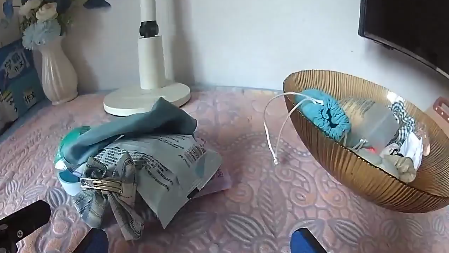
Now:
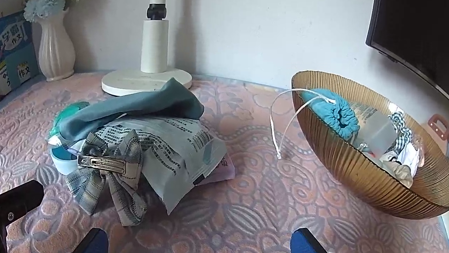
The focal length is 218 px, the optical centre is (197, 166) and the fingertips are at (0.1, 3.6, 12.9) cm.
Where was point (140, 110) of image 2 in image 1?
[135, 131]
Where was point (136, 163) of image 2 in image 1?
[131, 183]
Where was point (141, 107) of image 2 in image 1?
[135, 128]
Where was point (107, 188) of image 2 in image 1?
[109, 207]
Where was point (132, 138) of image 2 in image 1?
[126, 160]
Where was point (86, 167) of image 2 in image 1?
[89, 188]
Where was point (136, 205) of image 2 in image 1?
[134, 221]
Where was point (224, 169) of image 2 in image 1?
[220, 180]
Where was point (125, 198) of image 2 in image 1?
[125, 215]
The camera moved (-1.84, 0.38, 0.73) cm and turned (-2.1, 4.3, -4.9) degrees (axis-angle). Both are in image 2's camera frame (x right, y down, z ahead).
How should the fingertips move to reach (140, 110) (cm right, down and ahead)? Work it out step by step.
In image 1: (135, 131)
Lens distortion: small
Without the rotation = (135, 131) rotated by (2.1, -4.3, 4.9) degrees = (120, 116)
Disparity in x = 120 - 140 = -20 px
Pixels from centre = 120 - 197 = -77 px
Depth = (focal length × move right - pixels from centre × move ahead) / disparity = (218 × (-1.84) - (-77) × 0.73) / (-20) = (-401.12 - (-56.21)) / (-20) = -344.91 / (-20) = 17.2 cm
Right of the camera ≈ -4.7 cm
Down from the camera ≈ -4.6 cm
Offset = (right, down, depth) - fingertips = (-4.7, -4.6, 17.2) - (0.1, 3.6, 12.9) = (-4.8, -8.2, 4.3) cm
Between the fingers? no
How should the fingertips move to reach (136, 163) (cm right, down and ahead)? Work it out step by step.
In image 1: (131, 183)
Lens distortion: small
Without the rotation = (131, 183) rotated by (2.1, -4.3, 4.9) degrees = (112, 169)
Disparity in x = 112 - 136 = -24 px
Pixels from centre = 112 - 197 = -85 px
Depth = (focal length × move right - pixels from centre × move ahead) / disparity = (218 × (-1.84) - (-85) × 0.73) / (-24) = (-401.12 - (-62.05)) / (-24) = -339.07 / (-24) = 14.1 cm
Right of the camera = (x - centre x) × depth / focal length = (136 - 197) × 14.1 / 218 = -3.9 cm
Down from the camera = (y - centre y) × depth / focal length = (163 - 166) × 14.1 / 218 = -0.2 cm
Offset = (right, down, depth) - fingertips = (-3.9, -0.2, 14.1) - (0.1, 3.6, 12.9) = (-4.0, -3.8, 1.2) cm
Between the fingers? no
